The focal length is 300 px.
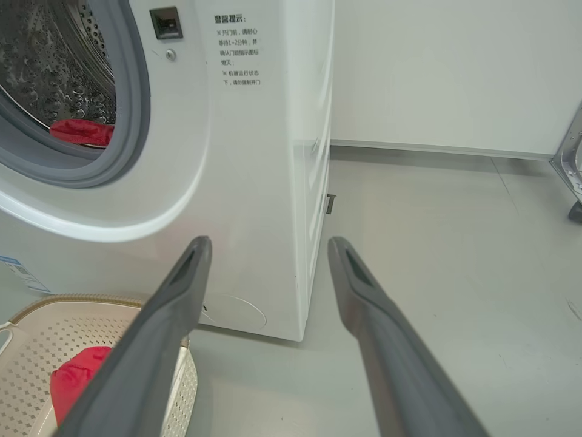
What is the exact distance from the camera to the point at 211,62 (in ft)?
0.653

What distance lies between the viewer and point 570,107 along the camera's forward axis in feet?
2.228

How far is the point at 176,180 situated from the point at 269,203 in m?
0.104

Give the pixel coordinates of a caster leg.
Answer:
[581,182]

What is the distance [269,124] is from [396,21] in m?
0.575

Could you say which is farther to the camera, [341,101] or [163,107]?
[341,101]

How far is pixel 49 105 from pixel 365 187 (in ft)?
2.312

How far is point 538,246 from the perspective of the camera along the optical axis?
0.648 meters

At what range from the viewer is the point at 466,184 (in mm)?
804

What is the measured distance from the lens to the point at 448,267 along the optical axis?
61.3 centimetres

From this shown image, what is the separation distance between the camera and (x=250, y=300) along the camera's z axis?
0.399m

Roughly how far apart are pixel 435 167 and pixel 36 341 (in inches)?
37.55

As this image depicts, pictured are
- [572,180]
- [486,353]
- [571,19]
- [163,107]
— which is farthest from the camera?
[572,180]

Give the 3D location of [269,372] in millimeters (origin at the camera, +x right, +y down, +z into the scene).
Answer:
(-33, 235, 454)

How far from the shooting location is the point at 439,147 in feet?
2.654

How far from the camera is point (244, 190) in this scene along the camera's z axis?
27.2 centimetres

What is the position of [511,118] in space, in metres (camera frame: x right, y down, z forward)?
(0.503, -0.230, 0.723)

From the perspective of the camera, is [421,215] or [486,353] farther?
[421,215]
